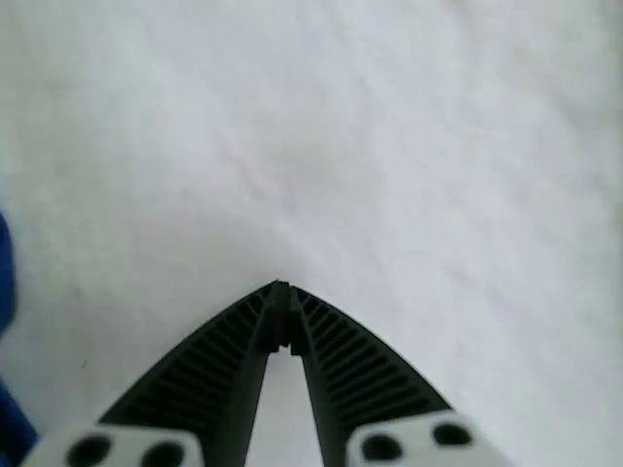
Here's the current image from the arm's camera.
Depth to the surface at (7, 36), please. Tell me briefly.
The surface at (7, 36) is at a depth of 0.115 meters.
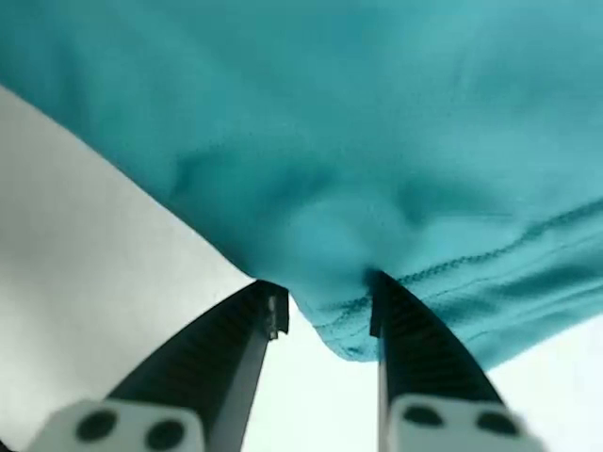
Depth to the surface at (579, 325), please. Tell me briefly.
The surface at (579, 325) is at a depth of 0.144 meters.
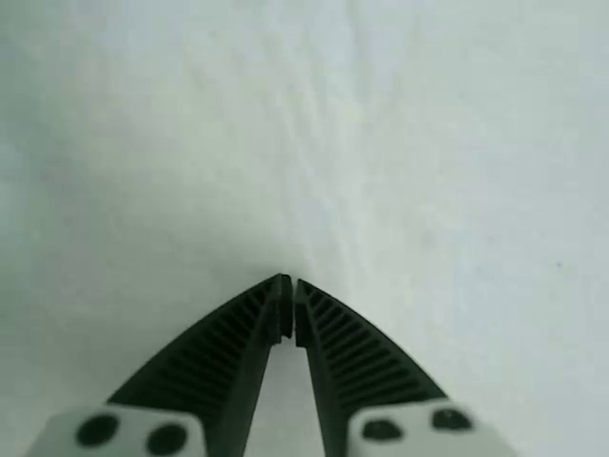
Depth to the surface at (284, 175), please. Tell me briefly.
The surface at (284, 175) is at a depth of 0.113 meters.
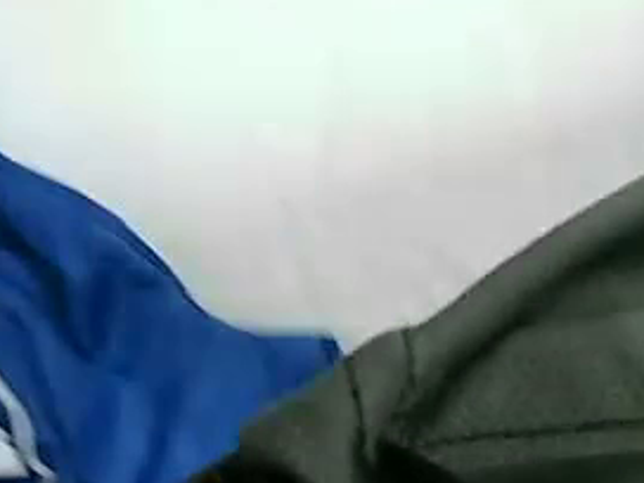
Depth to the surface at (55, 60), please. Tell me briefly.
The surface at (55, 60) is at a depth of 0.385 meters.
